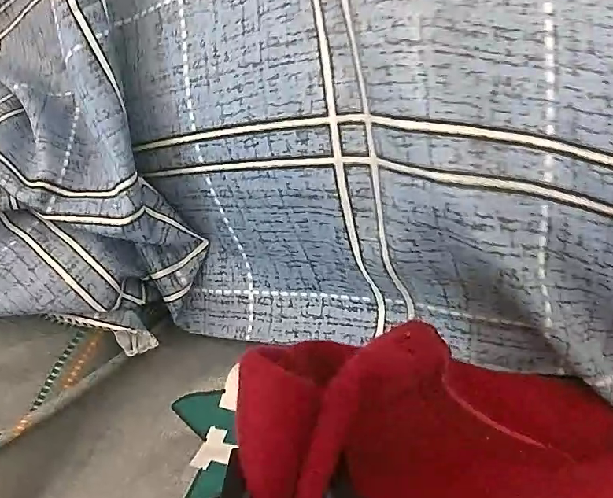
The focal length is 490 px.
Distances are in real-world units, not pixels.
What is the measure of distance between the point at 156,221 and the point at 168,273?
0.101 feet

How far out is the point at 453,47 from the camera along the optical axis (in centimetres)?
13.5

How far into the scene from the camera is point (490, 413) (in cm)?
15.1

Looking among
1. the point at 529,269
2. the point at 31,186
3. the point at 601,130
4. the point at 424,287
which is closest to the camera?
the point at 601,130

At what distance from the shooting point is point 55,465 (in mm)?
202

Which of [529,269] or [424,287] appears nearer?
[529,269]

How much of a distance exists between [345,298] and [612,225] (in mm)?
118

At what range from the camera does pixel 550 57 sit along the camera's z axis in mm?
121

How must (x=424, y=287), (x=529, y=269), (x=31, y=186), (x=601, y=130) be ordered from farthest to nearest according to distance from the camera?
(x=31, y=186), (x=424, y=287), (x=529, y=269), (x=601, y=130)

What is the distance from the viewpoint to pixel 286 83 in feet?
0.564

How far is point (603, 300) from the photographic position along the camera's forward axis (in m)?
0.139

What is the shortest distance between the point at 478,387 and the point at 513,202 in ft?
0.219

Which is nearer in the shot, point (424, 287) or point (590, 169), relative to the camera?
point (590, 169)

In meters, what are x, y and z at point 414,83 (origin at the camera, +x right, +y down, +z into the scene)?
(0.034, -0.053, 0.146)

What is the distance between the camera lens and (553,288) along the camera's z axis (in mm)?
146

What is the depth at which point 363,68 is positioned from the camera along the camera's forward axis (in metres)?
0.153

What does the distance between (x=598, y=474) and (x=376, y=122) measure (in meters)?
0.139

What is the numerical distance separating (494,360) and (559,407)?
0.034 metres

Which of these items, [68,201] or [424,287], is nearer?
[424,287]

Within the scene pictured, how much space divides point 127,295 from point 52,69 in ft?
0.418

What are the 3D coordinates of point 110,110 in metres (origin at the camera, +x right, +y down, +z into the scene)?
(-0.083, -0.063, 0.193)

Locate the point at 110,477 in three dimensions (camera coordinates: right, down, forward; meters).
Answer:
(-0.094, 0.106, 0.199)

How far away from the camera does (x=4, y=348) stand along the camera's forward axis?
0.204m
